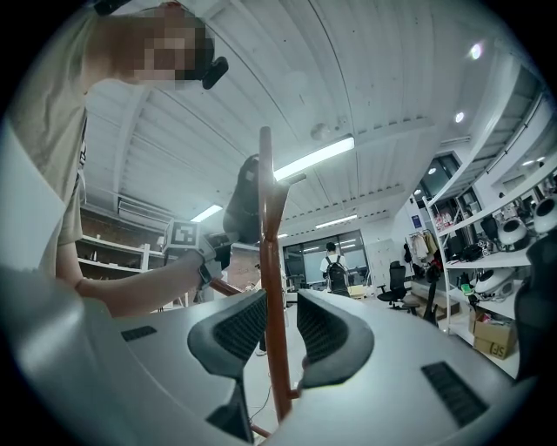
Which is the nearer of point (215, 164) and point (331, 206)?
point (215, 164)

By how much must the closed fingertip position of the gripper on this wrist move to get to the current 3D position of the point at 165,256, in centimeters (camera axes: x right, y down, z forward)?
(-24.4, 1.3, 12.0)

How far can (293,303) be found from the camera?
5.066 metres

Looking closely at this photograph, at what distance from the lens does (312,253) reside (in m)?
5.493

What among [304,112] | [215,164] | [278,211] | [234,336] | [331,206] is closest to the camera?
[234,336]

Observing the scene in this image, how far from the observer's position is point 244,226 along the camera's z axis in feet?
1.218

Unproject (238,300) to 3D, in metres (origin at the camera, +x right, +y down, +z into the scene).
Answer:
(-0.031, 0.054, 0.086)

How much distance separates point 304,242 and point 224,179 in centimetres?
425.2

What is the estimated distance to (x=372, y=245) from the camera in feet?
12.964

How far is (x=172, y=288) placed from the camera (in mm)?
201

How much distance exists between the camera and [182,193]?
2221mm

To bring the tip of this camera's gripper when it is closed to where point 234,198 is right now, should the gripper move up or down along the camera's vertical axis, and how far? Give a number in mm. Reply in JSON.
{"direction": "up", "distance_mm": 137}

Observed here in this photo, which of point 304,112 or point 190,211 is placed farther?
point 190,211

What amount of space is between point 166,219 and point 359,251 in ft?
20.319

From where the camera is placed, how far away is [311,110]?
45.27 inches

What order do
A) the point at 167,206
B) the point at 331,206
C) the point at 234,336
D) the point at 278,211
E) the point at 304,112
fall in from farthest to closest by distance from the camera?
the point at 331,206 > the point at 167,206 > the point at 304,112 > the point at 278,211 > the point at 234,336

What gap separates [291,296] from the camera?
16.907 ft

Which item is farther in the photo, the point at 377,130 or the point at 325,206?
the point at 325,206

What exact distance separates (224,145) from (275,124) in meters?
0.719

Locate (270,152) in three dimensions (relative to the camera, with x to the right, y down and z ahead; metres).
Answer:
(-0.026, -0.171, 0.278)

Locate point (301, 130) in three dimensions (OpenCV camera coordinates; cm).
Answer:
(24.7, -117.7, 139.2)

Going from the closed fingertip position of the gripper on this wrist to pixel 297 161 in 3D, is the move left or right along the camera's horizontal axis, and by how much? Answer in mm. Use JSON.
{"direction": "right", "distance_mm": 189}

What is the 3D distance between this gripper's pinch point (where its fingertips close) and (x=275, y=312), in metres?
0.102

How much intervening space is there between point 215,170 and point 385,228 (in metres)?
5.287

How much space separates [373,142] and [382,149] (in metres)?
0.543

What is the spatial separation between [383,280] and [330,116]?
4636 millimetres

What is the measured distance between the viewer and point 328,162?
1.943m
